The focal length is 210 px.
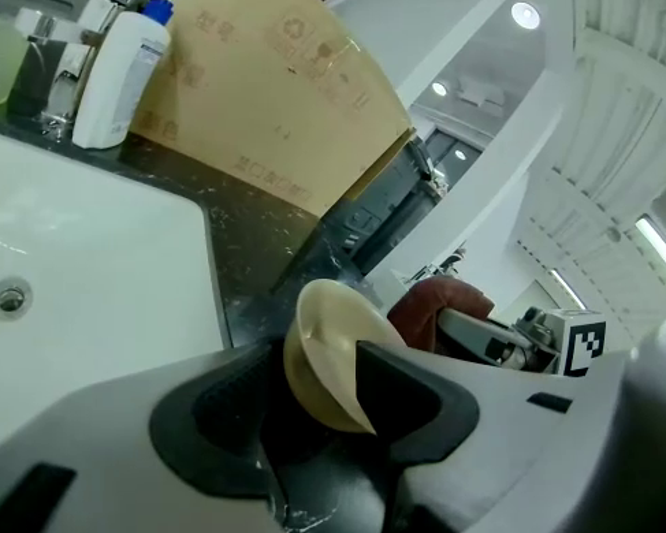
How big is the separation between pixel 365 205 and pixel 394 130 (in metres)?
0.620

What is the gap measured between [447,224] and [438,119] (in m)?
5.941

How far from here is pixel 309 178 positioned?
438 millimetres

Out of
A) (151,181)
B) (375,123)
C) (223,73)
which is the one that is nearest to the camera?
(151,181)

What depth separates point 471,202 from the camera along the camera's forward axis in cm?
112.0

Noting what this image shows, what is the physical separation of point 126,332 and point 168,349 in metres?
0.026

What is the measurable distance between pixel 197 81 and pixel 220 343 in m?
0.342

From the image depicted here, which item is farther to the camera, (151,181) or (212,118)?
(212,118)

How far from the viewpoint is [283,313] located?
0.598 feet

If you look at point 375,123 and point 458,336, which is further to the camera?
point 375,123

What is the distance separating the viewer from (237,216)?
238 millimetres

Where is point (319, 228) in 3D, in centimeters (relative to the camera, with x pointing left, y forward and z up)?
(2.9, 43.3, 8.0)

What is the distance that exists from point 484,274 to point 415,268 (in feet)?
16.864

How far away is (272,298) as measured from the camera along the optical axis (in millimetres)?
185

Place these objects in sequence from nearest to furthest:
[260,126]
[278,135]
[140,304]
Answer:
[140,304] < [260,126] < [278,135]

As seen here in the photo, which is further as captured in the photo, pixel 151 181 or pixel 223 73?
pixel 223 73

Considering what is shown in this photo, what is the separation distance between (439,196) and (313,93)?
1.445 metres

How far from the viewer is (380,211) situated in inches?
46.16

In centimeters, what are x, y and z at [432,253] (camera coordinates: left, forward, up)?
(-61.8, 123.1, 7.3)

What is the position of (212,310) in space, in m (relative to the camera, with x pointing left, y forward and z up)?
(0.087, 0.136, -0.034)

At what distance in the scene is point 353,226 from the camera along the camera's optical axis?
110.8cm

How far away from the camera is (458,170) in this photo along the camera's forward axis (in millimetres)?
4970

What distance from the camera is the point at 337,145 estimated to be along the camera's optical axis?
1.306 feet
